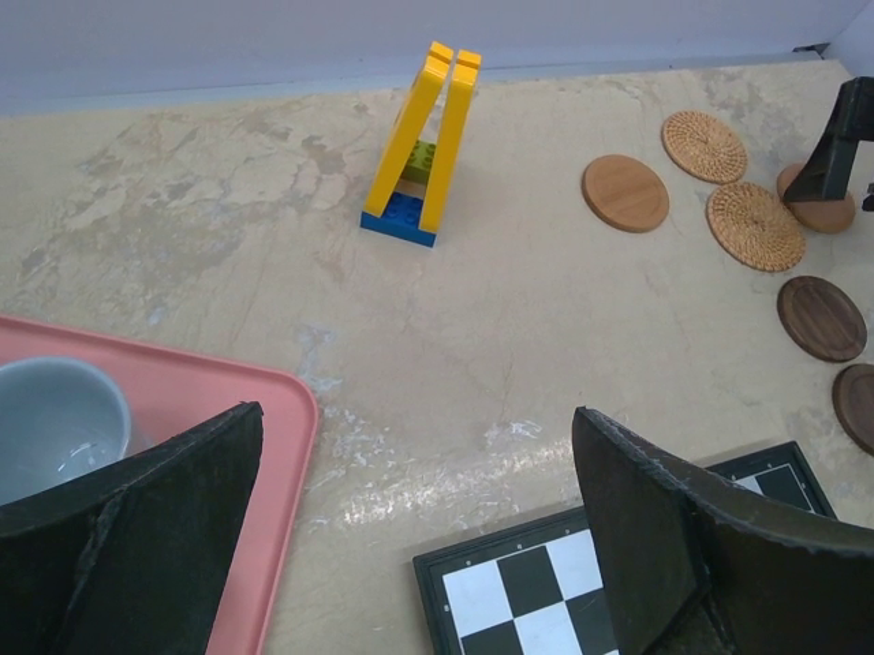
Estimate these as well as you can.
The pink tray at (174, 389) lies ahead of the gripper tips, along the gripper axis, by 0.132 meters.
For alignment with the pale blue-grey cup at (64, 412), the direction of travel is left.
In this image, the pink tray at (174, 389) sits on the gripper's left.
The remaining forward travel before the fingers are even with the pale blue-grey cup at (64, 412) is 0.085 meters.
